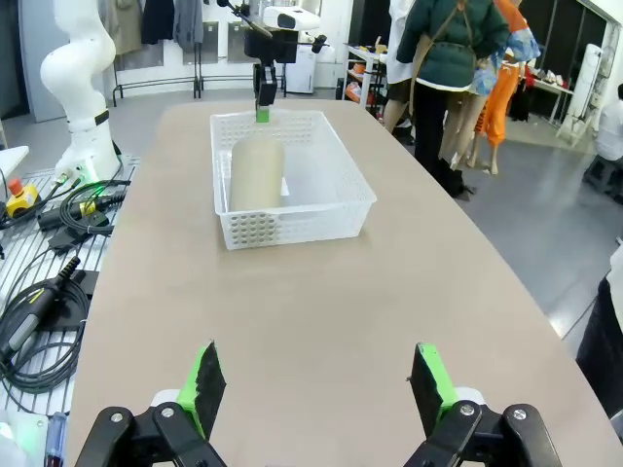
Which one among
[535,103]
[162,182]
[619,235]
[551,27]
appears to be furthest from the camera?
[535,103]

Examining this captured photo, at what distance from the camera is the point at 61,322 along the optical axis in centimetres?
49.0

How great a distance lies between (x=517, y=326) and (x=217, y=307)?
1.252ft

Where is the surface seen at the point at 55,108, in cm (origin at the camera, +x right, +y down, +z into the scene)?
(-278.6, -149.6, 290.1)

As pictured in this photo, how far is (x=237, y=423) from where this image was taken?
294 mm

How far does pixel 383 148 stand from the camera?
776 millimetres

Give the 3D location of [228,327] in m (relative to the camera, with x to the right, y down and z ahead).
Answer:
(-0.094, 0.090, 0.377)

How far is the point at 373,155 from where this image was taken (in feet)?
2.438

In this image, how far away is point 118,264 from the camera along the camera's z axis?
43.0cm

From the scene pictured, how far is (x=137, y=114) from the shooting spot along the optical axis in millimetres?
2943

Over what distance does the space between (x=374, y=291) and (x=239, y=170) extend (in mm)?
249

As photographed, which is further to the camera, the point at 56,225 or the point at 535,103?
the point at 535,103

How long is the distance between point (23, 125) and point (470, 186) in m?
4.545

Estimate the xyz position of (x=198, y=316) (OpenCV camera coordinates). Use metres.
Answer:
(-0.131, 0.080, 0.383)

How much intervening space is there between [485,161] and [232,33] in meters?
2.819

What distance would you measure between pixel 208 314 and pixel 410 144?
2.876 meters

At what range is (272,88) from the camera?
0.536 metres

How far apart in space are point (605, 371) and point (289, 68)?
3.784 meters

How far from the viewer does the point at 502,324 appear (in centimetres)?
40.8

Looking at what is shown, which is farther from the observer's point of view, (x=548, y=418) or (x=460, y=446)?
(x=548, y=418)

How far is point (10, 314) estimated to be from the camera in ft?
1.552

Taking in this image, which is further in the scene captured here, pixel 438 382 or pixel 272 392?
pixel 272 392

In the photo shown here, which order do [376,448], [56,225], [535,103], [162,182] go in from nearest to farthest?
[376,448]
[162,182]
[56,225]
[535,103]
